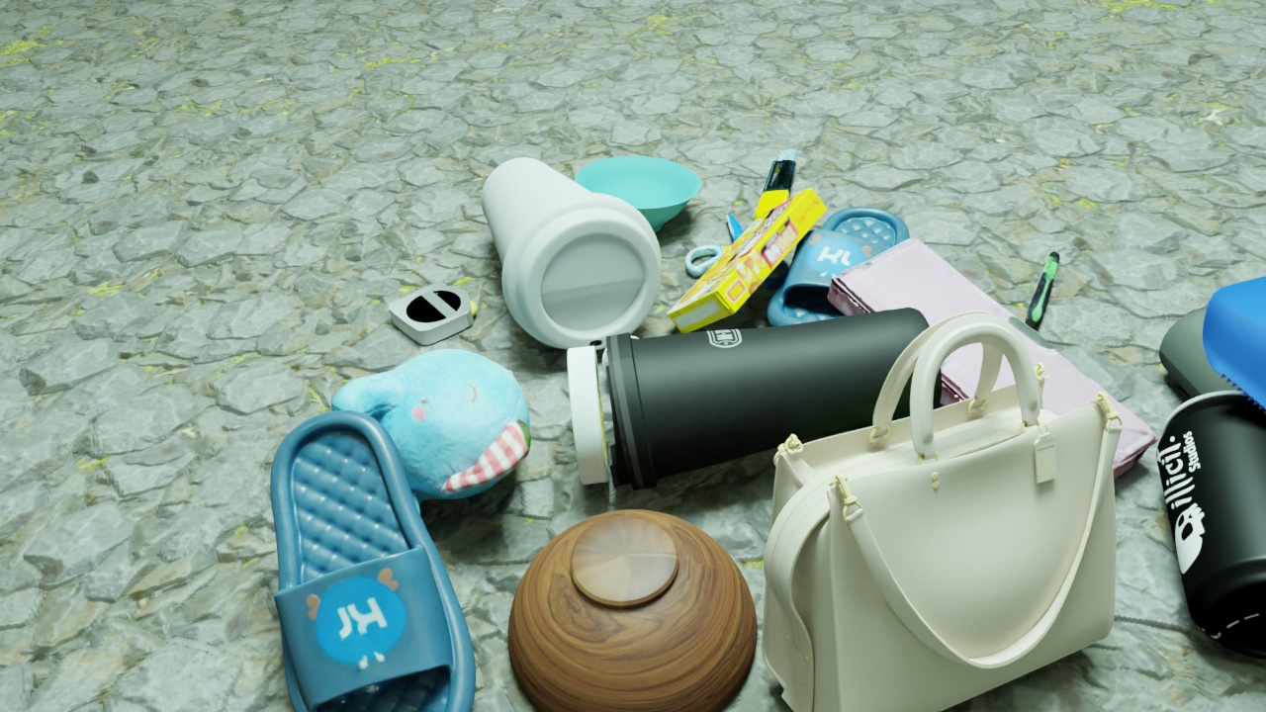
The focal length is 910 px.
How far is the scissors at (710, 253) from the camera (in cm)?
84.9
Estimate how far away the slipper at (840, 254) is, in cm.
77.4
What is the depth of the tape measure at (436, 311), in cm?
80.0
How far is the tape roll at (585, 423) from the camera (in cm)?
62.1
